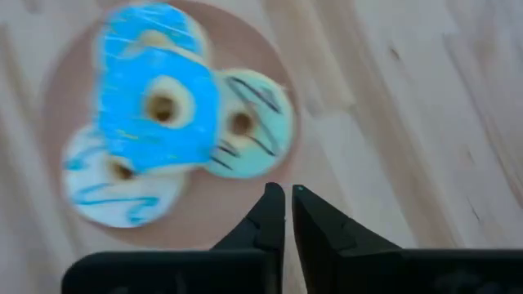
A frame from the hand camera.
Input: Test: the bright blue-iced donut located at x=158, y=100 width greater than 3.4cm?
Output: yes
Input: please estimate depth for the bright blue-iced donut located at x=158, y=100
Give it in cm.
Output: 16.0cm or so.
